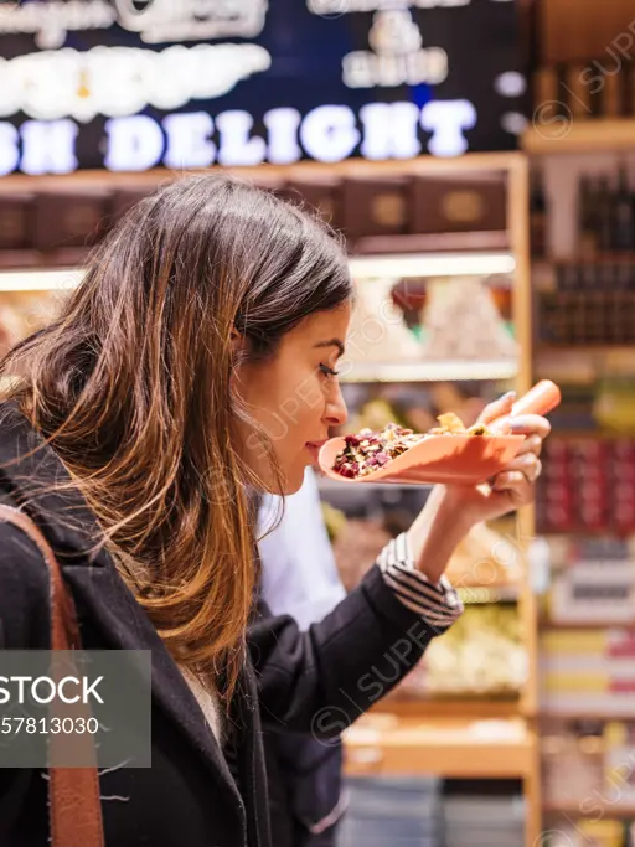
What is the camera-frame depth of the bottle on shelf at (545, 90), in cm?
456.6
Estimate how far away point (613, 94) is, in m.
4.473
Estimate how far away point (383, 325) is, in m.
3.699
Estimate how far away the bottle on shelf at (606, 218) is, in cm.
441.8
